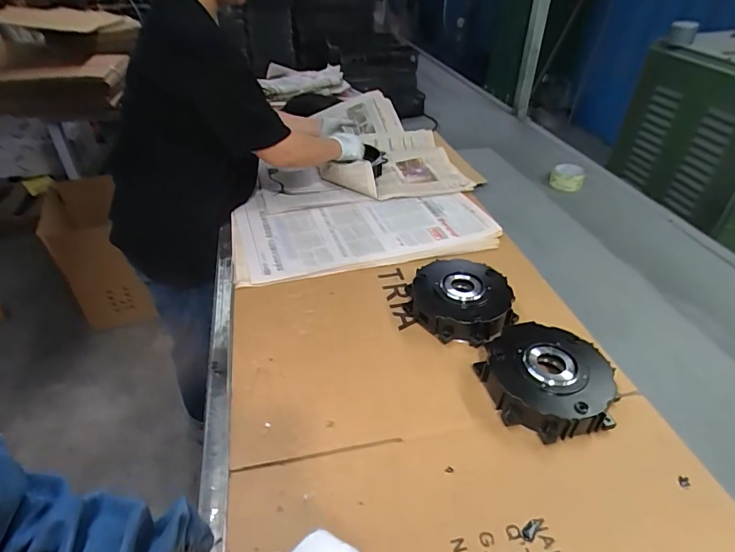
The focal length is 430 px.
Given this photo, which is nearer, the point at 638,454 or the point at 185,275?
the point at 638,454

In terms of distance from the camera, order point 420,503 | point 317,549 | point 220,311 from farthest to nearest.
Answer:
1. point 220,311
2. point 420,503
3. point 317,549

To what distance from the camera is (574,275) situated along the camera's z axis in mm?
959

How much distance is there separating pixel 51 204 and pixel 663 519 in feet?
6.636

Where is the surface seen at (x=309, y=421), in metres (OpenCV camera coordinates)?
(-0.080, 0.200, 0.598)

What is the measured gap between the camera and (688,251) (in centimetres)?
96.4

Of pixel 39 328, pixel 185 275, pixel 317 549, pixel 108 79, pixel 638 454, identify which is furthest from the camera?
pixel 39 328

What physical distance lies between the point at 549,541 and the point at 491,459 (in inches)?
4.14

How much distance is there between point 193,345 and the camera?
3.769ft

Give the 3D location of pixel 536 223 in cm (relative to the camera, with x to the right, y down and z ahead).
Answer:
(42.8, -13.3, 110.5)

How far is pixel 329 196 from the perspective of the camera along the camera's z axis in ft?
3.486

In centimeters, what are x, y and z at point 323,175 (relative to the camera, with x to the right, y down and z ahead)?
(-11.2, -25.5, 110.8)

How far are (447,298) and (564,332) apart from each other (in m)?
0.185

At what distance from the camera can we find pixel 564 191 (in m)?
1.136

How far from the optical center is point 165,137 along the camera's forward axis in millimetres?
951

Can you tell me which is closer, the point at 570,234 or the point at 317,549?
the point at 317,549

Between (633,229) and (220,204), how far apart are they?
0.989 m

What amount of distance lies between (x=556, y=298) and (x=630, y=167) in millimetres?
919

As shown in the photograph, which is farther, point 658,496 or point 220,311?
point 220,311

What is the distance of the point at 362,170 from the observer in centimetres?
107.4

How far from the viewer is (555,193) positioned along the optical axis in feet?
3.784

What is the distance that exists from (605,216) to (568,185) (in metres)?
0.132

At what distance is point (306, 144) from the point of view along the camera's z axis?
0.881 meters
